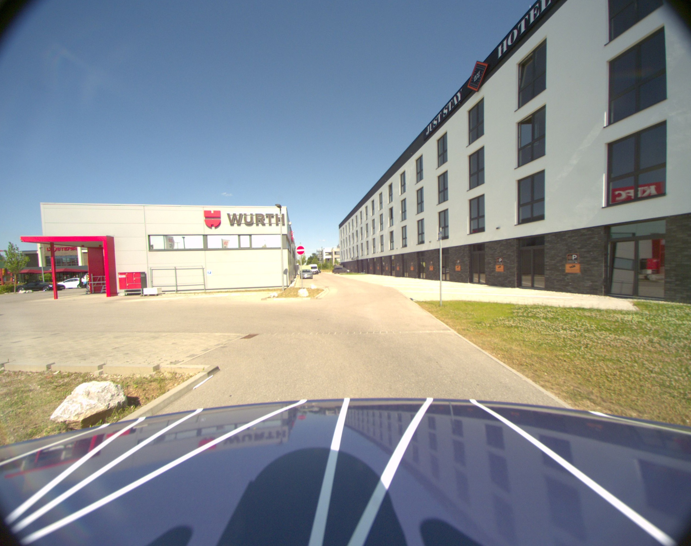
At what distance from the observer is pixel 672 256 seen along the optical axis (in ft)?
26.3

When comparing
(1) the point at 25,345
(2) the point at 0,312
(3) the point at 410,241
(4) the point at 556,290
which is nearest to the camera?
(1) the point at 25,345

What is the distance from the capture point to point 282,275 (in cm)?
1632

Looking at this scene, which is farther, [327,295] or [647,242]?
[327,295]

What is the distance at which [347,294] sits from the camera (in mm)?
14883

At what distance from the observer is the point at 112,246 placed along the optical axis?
1786 cm

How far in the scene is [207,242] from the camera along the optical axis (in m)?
19.2

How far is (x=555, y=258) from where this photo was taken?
11.8 m

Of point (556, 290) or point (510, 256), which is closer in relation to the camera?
point (556, 290)

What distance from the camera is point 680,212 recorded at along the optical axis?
781cm

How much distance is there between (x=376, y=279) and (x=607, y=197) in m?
20.2

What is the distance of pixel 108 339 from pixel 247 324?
3.81 m

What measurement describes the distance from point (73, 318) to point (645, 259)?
2325cm

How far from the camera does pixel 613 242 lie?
963 centimetres

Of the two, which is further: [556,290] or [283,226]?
[283,226]

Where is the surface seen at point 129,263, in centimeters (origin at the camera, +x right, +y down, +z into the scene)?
(-1589, -68, 1819)

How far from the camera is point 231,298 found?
14.9 metres

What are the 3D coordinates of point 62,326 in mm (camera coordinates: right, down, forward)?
(-10702, 2009, 9323)

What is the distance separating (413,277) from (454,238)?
8.14 meters

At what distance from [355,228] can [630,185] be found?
46.9 m

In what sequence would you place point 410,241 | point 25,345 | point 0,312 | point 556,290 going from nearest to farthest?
point 25,345
point 556,290
point 0,312
point 410,241

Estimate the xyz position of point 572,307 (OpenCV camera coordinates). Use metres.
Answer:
(8.14, 1.22, 8.70)

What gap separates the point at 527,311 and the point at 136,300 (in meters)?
20.9
